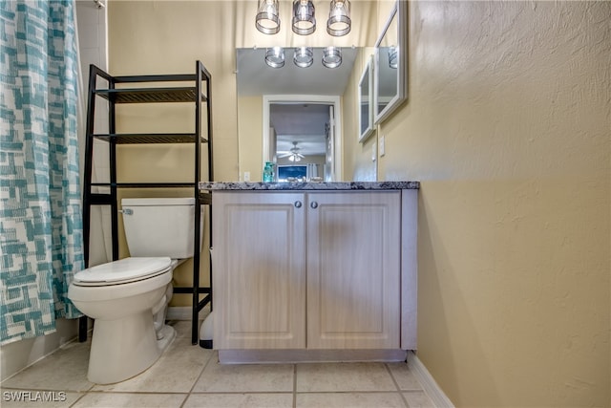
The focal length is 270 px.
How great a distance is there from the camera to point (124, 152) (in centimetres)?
190

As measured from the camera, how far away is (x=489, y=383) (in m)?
0.76

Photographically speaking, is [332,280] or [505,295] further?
[332,280]

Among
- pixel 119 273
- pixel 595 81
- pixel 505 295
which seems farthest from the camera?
pixel 119 273

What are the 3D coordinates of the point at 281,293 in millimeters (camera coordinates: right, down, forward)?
(-108, 399, 1220)

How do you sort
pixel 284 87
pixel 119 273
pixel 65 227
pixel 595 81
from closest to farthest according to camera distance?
1. pixel 595 81
2. pixel 119 273
3. pixel 65 227
4. pixel 284 87

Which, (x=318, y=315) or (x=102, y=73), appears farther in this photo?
(x=102, y=73)

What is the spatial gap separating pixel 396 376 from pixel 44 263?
169 cm

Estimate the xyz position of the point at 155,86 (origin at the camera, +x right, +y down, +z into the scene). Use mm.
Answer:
(-1057, -825, 1929)

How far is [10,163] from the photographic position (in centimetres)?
120

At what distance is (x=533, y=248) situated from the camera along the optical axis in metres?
0.61

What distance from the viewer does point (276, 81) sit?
1918 mm

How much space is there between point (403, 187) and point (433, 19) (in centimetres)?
66

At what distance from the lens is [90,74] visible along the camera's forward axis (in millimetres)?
1646

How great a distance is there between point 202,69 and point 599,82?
1.82m

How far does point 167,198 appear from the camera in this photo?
1.83 m

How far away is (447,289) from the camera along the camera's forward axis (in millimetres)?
969

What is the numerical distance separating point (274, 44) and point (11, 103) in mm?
1464

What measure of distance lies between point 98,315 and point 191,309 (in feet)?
2.60

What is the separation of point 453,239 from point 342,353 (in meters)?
0.79

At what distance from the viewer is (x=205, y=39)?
1.92 meters

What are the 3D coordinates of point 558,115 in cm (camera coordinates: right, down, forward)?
(50, -17, 54)

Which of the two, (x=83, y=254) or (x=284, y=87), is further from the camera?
(x=284, y=87)
